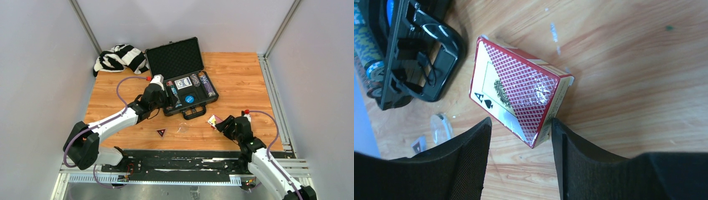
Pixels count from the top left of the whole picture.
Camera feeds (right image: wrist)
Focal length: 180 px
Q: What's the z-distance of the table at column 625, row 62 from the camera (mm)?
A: 111 millimeters
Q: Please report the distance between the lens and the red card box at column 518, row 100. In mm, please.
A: 143 millimeters
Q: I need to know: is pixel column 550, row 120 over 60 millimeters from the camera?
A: yes
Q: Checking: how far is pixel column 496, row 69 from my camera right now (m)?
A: 0.152 meters
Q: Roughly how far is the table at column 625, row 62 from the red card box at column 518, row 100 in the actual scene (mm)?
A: 79 millimeters
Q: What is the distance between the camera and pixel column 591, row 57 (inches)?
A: 4.9 inches
